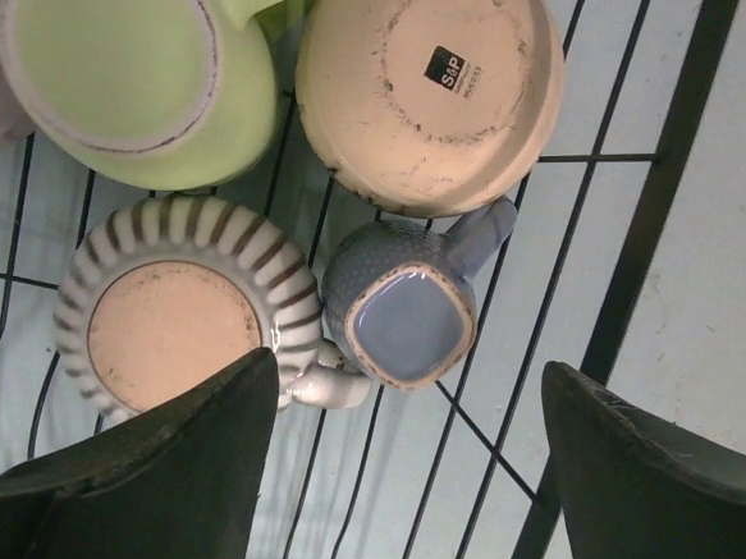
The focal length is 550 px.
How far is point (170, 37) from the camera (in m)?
0.151
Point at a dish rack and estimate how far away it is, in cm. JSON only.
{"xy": [399, 498], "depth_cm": 33.9}
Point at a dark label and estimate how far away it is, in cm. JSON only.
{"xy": [448, 64], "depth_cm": 17.5}
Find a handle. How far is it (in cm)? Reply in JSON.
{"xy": [479, 233], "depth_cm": 21.5}
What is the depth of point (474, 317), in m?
0.198
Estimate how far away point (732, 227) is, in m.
0.337
